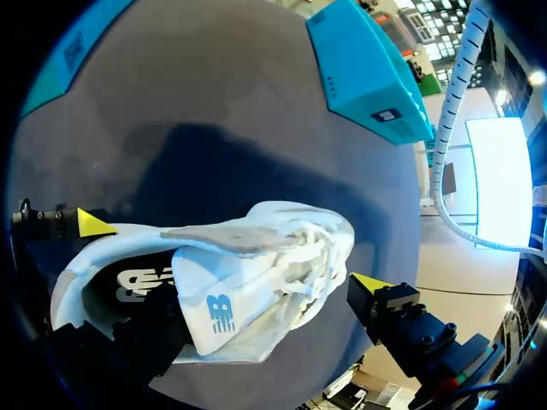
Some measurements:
How far is the spot at pixel (397, 199) from where the picture was taken (cm)? 43.7 centimeters
Compared with the spot at pixel (256, 111), is the spot at pixel (294, 99) farther from the camera? Return a boolean. True
Of the spot at pixel (307, 361) and the spot at pixel (193, 203), which lies nearer to the camera? The spot at pixel (193, 203)
I'm trying to tell which is farther from the camera, the spot at pixel (277, 126) or the spot at pixel (148, 282). The spot at pixel (277, 126)
Could you work out the distance between the spot at pixel (256, 111) and the spot at pixel (307, 361) (cm)? 41.1 centimeters
How far is the spot at pixel (148, 282) to the spot at pixel (397, 199) (cm)? 56.7 centimeters
